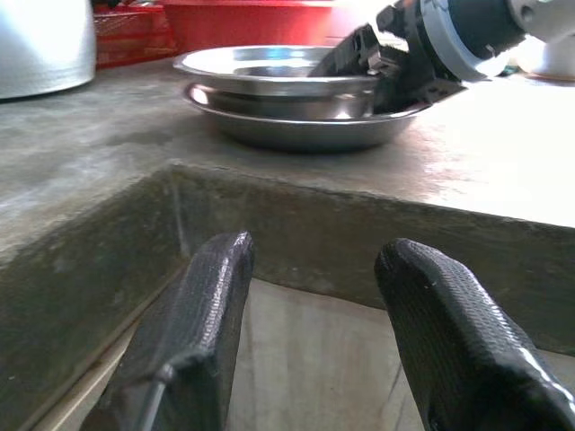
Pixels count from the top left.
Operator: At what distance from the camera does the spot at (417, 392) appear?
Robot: 7.4 centimetres
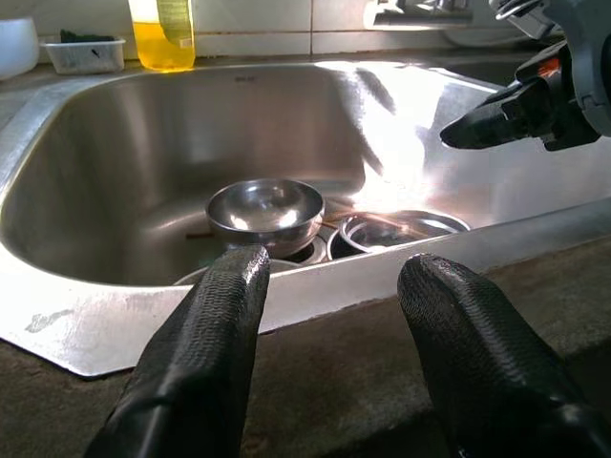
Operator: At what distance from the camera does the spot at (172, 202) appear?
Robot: 50.5 centimetres
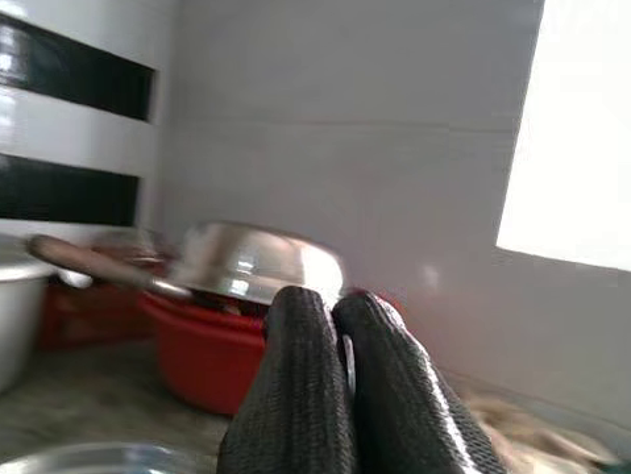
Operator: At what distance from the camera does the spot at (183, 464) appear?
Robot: 29.3 centimetres
